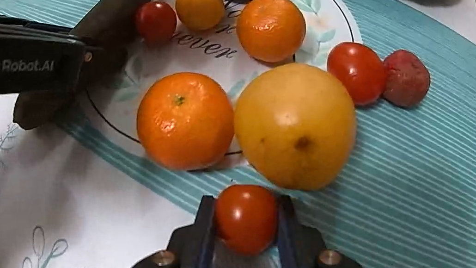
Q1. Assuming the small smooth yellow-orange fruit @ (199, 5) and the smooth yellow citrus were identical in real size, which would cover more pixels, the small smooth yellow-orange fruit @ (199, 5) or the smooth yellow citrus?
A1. the smooth yellow citrus

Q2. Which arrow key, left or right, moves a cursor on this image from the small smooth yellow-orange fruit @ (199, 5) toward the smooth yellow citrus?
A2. right

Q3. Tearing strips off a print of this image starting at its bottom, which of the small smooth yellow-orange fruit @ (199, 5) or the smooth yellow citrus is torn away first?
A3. the smooth yellow citrus

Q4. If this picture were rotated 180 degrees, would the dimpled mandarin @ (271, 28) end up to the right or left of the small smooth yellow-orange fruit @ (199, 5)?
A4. left

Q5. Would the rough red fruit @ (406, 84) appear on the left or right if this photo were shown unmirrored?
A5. right

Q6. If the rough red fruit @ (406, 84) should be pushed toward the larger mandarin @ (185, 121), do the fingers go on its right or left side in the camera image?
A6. right

